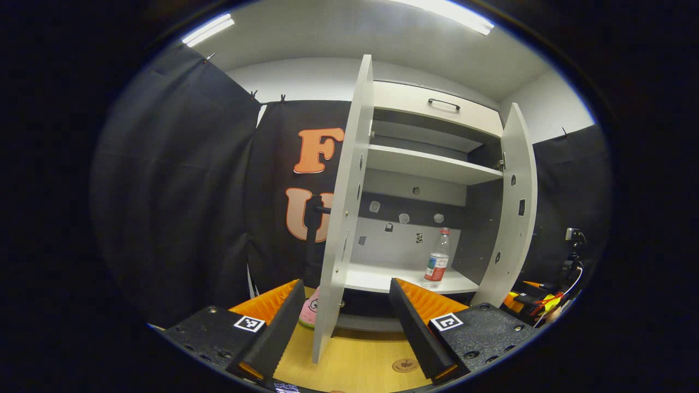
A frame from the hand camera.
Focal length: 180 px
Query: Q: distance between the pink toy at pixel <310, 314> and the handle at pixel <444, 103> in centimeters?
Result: around 98.2 centimeters
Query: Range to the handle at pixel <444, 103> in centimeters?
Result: around 46.1 centimeters
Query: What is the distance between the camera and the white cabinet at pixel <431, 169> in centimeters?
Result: around 57.8 centimeters
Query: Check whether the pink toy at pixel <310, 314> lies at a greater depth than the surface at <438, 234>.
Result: no
